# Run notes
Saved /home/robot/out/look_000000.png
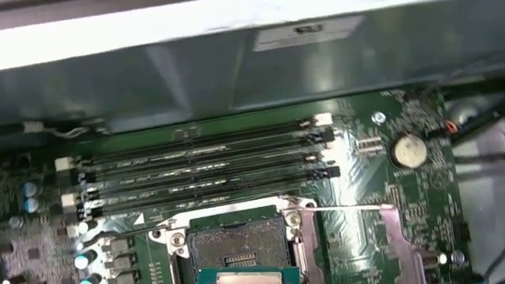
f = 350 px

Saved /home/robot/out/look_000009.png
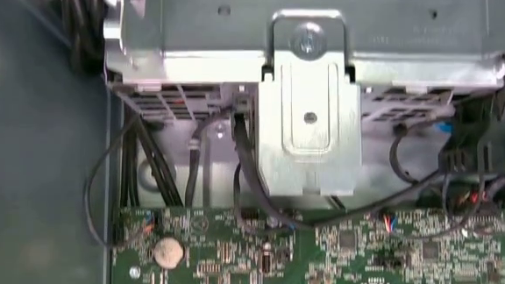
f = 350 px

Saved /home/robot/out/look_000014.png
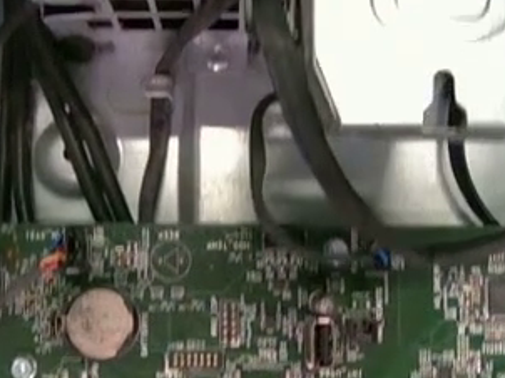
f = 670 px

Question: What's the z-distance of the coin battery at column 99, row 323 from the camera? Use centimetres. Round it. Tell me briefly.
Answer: Roughly 20 centimetres from the viewpoint.

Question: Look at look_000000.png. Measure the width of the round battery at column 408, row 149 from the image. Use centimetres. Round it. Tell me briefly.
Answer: About 2 centimetres.

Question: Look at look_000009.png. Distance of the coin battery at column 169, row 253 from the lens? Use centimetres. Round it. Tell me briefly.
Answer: The coin battery at column 169, row 253 sits about 23 centimetres away.

